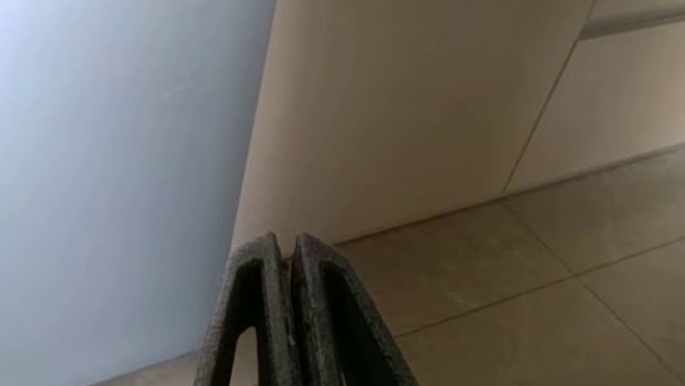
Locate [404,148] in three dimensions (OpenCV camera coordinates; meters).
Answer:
(0.092, -0.069, 1.325)

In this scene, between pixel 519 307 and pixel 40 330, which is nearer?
pixel 40 330

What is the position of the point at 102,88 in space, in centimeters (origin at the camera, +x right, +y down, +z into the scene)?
(-24.9, -10.9, 82.7)

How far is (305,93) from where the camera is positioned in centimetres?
111.7

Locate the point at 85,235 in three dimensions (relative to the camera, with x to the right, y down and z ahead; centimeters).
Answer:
(-30.8, 4.8, 93.8)

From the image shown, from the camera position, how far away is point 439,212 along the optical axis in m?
1.512

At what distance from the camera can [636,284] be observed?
1.609 metres

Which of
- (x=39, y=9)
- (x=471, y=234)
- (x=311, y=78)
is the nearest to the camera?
(x=39, y=9)

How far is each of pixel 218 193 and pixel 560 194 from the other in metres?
0.948

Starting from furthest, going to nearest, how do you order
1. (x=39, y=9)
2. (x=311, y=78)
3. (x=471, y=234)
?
(x=471, y=234) → (x=311, y=78) → (x=39, y=9)

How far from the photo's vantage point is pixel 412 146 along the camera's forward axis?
133.8cm

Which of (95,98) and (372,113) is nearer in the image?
(95,98)

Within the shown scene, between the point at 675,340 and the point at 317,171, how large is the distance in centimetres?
75.0

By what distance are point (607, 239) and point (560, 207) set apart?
107 mm

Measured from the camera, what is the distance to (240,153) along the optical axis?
3.298 feet

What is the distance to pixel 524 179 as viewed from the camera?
1.597 meters

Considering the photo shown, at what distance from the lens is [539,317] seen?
4.884 ft

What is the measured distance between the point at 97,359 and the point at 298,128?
43.1 centimetres

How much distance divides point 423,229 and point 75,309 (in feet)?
2.521

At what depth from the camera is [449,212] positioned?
1639 mm

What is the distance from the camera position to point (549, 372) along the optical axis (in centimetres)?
139.8

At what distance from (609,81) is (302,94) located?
2.173 ft

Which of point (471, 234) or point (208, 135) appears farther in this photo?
point (471, 234)
